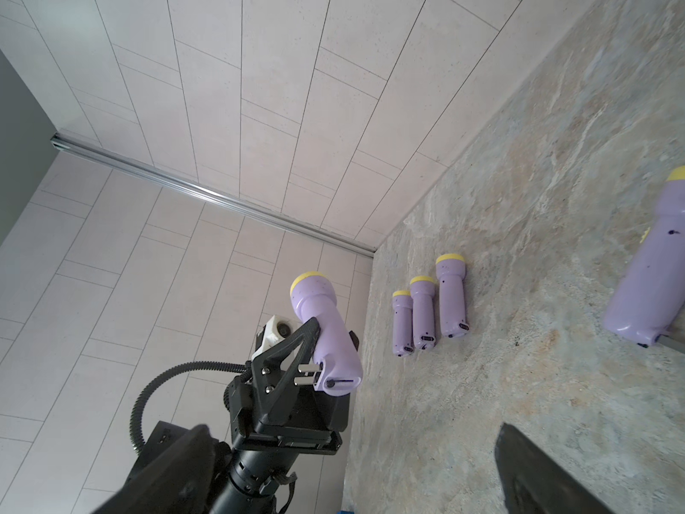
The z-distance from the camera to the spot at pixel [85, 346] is 67 centimeters.
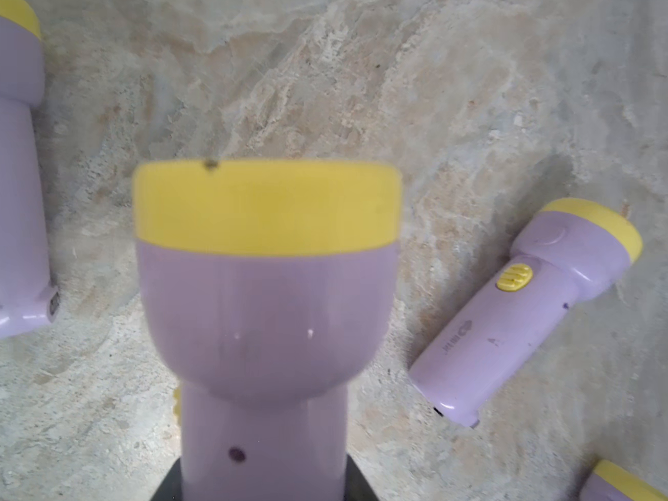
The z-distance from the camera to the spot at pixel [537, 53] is 22 centimeters.
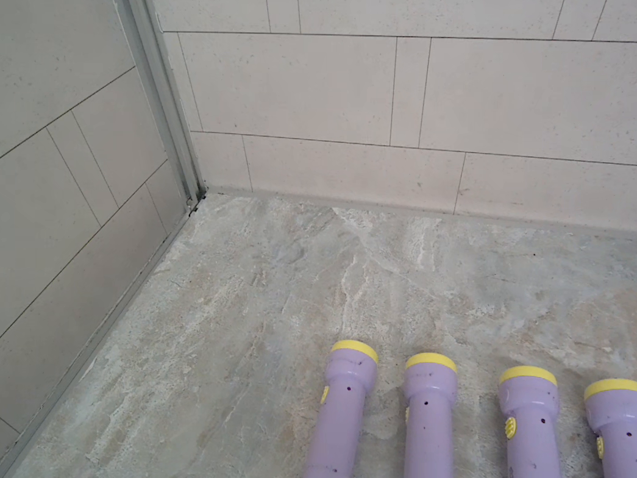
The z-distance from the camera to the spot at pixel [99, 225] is 49 centimeters.
